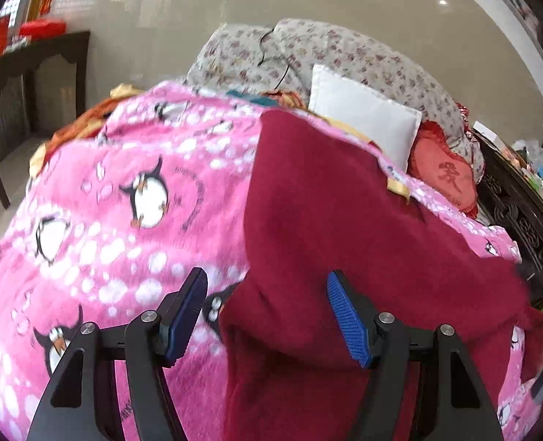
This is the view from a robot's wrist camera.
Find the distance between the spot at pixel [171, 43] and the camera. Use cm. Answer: Looks like 76.7 centimetres.
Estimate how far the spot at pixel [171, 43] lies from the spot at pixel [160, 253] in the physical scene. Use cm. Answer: Just about 116.6 centimetres.
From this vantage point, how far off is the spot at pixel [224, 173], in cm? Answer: I'd say 16.6 centimetres.
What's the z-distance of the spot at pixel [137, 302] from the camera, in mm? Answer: It's roughly 113 millimetres from the lens.
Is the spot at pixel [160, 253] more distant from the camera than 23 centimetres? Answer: no
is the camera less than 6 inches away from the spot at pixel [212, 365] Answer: yes
